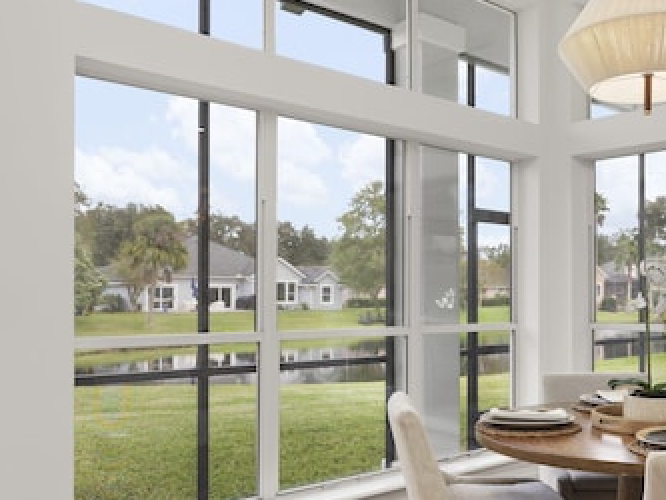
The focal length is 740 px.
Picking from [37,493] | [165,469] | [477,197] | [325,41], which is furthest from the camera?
[477,197]

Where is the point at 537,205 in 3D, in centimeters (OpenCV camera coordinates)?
(129, -28, 459)

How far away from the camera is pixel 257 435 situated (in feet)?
11.3

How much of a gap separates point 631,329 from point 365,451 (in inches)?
72.0

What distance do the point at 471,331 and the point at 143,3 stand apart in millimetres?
2455

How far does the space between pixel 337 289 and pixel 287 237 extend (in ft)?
1.28

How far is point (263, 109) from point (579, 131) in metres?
2.10

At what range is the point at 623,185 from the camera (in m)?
4.46

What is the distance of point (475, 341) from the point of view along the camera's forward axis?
4.41 m

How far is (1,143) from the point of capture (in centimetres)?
271

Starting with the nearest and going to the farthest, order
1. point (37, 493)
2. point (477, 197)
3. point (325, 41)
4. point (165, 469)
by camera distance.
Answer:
point (37, 493) < point (165, 469) < point (325, 41) < point (477, 197)

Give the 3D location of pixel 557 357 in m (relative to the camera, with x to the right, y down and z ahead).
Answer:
(1.42, 0.68, 4.54)

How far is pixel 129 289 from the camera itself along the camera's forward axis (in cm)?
313

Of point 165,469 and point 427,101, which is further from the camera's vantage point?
point 427,101

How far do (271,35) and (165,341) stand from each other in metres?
1.48

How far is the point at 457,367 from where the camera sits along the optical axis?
4.30 m

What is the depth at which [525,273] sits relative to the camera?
463 cm

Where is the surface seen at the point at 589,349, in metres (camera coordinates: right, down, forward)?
(1.63, 0.63, 4.55)

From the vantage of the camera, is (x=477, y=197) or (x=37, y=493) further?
(x=477, y=197)

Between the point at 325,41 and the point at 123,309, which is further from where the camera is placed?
the point at 325,41

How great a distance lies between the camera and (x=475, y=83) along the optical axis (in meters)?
4.49

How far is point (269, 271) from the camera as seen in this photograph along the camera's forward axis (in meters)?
3.50

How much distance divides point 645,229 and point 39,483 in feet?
11.3
